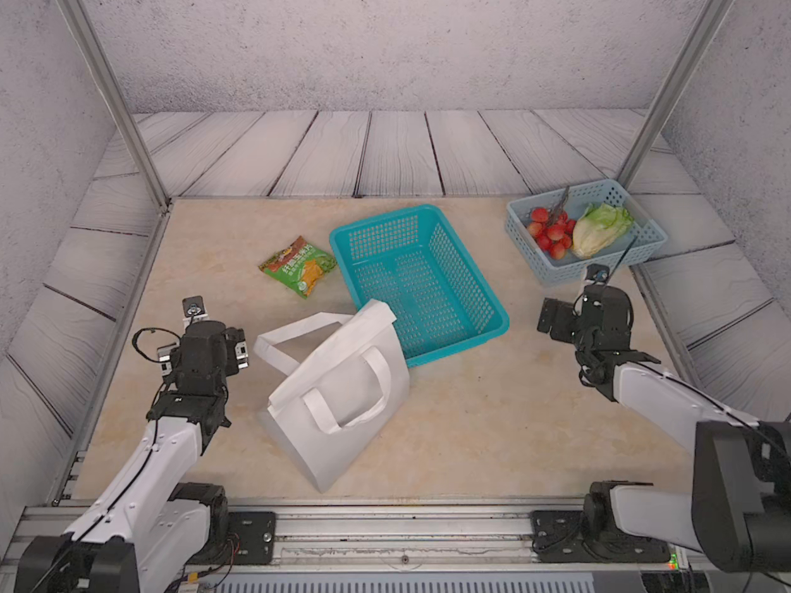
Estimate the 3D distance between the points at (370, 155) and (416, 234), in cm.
22.9
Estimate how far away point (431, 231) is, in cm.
108.7
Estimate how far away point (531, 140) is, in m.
1.146
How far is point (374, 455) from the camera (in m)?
0.836
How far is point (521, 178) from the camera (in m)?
1.236
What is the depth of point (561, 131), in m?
1.126
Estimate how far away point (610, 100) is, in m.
1.061
